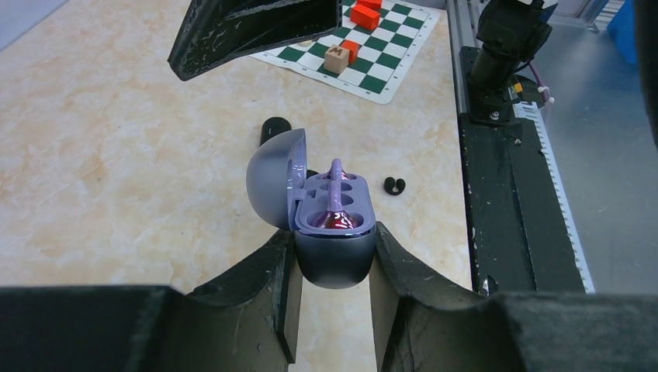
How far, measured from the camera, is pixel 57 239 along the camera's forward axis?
34.6 centimetres

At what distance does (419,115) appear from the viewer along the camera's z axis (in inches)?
19.84

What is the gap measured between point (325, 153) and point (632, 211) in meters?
0.401

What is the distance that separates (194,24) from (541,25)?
18.18 inches

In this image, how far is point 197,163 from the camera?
0.417 metres

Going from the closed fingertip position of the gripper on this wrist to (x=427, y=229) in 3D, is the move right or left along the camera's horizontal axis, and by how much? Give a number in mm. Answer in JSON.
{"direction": "right", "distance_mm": 108}

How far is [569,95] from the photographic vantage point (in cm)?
55.8

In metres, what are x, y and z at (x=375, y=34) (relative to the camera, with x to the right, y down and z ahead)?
(0.077, -0.283, 0.622)

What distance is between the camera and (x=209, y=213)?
0.379 metres

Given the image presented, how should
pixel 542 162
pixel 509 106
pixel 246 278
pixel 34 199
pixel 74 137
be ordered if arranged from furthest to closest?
pixel 509 106 > pixel 542 162 > pixel 74 137 > pixel 34 199 > pixel 246 278

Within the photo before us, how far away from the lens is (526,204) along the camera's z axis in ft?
1.366

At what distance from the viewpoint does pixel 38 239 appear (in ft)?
1.128

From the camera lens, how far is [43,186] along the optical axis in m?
0.380

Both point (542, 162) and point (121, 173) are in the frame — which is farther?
point (542, 162)

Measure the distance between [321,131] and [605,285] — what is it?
38.0cm

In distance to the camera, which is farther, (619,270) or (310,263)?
(619,270)

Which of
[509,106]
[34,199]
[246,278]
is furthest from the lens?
[509,106]

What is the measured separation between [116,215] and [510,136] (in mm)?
520

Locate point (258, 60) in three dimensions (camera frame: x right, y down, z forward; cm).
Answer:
(-12.5, -20.6, 54.9)

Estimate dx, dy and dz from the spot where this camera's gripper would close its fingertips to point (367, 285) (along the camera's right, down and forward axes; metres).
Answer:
(0.034, 0.084, 0.197)

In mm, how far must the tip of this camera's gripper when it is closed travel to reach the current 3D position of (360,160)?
301

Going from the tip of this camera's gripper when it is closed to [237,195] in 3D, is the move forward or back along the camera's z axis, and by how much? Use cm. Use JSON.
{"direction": "forward", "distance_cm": 24.6}

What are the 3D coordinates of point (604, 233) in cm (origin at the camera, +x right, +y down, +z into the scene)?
(32.7, 5.8, 40.1)

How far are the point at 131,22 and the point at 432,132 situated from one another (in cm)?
54.9

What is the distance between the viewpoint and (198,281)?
13.12 inches

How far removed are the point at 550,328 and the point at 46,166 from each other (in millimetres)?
516

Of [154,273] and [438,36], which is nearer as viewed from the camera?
[154,273]
